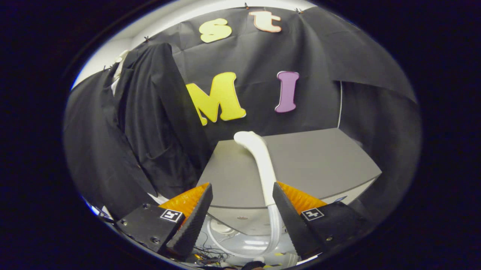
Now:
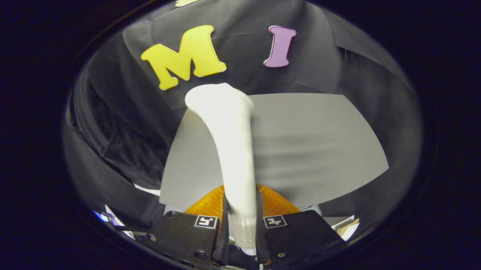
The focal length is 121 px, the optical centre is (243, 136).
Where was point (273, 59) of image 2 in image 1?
[282, 104]
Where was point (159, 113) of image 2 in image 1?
[202, 142]
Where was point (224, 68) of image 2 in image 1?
[245, 114]
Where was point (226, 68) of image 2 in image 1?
[245, 114]
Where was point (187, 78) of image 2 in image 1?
[214, 120]
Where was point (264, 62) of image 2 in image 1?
[275, 108]
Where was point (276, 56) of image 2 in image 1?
[285, 101]
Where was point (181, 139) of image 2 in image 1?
[216, 163]
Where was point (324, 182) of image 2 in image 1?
[315, 184]
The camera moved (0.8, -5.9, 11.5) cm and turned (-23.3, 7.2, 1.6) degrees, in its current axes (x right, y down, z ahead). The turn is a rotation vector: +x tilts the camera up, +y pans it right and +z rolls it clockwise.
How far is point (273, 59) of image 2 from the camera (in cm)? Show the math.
In image 1: (282, 104)
Lens distortion: too large to triangulate
Depth by eye ~ 49.3 cm
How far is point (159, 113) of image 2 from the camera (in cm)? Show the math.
In image 1: (202, 142)
Lens distortion: too large to triangulate
Depth by eye ~ 21.5 cm
